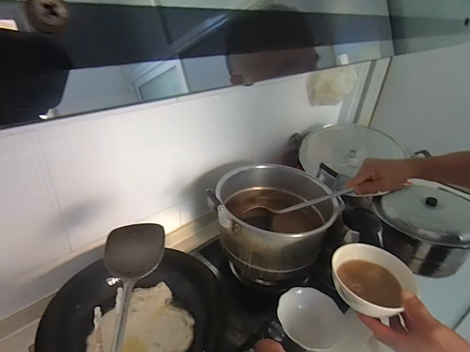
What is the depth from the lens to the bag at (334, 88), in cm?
106.0
